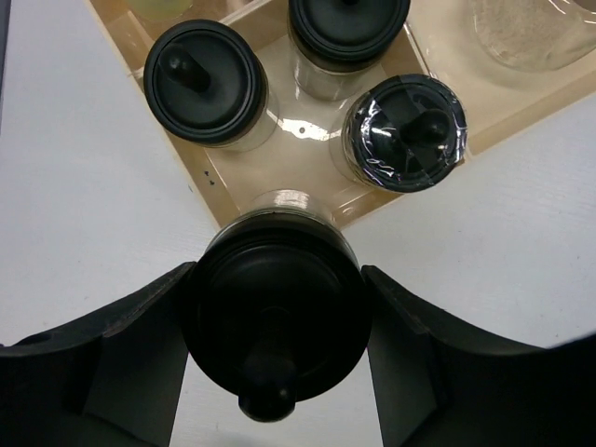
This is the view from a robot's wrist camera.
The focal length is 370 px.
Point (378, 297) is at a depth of 11.3 cm.
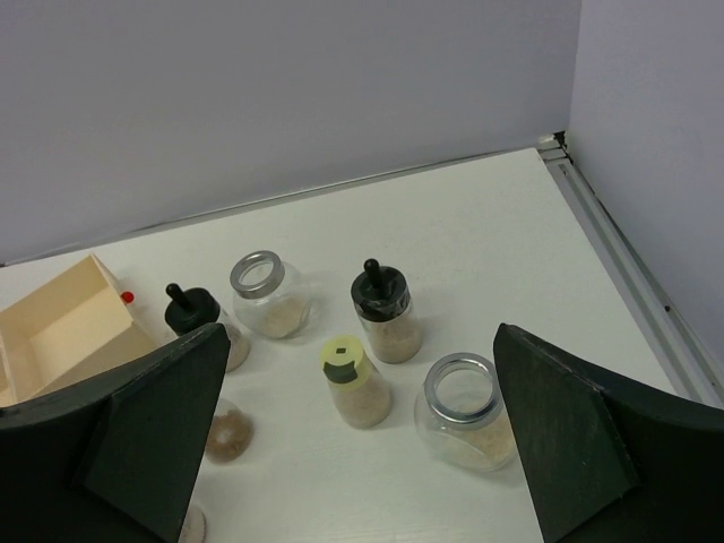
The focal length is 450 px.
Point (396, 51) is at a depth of 67.2 cm.
